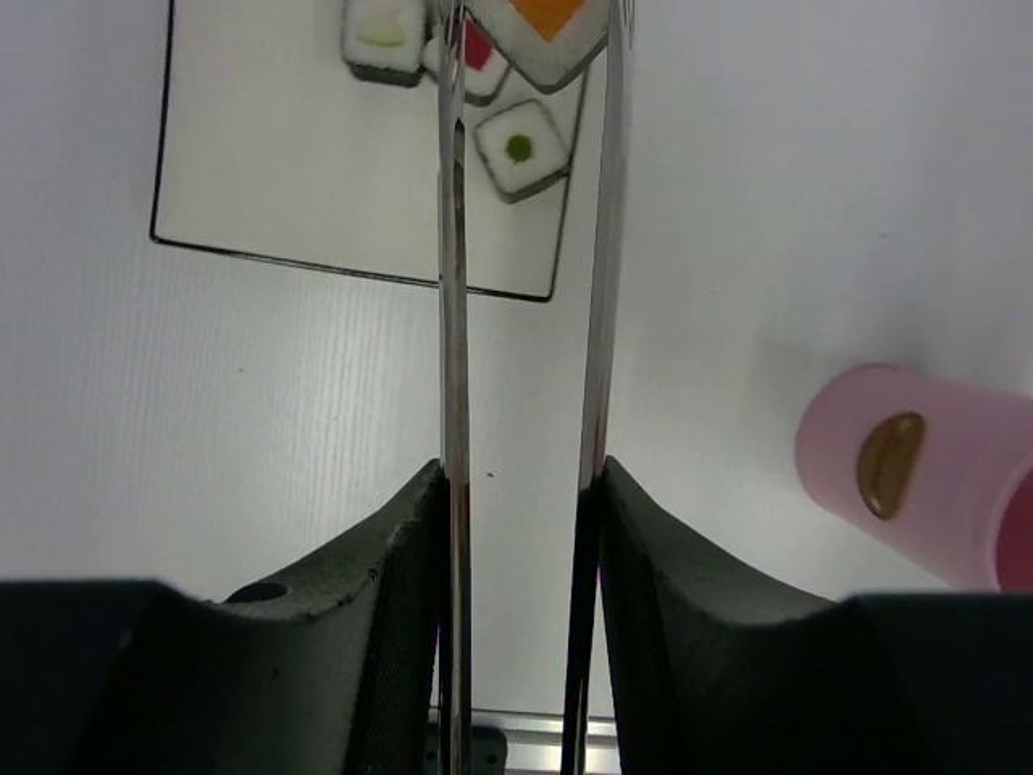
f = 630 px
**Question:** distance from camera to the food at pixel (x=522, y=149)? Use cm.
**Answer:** That's 33 cm.

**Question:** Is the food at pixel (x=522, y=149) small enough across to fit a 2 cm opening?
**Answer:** No

